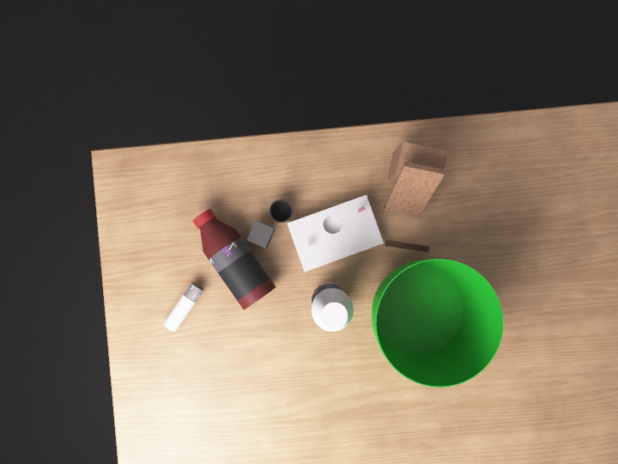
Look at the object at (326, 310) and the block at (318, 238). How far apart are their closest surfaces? approx. 2.5 centimeters
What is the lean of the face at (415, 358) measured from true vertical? approx. 10°
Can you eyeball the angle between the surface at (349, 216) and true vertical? approx. 90°
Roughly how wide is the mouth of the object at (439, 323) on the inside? approx. 14.8 centimeters
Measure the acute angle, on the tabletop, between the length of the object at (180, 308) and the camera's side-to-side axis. approx. 56°
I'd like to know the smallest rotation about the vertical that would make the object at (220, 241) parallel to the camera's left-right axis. approx. 55°
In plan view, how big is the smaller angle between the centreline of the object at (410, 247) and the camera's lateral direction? approx. 8°
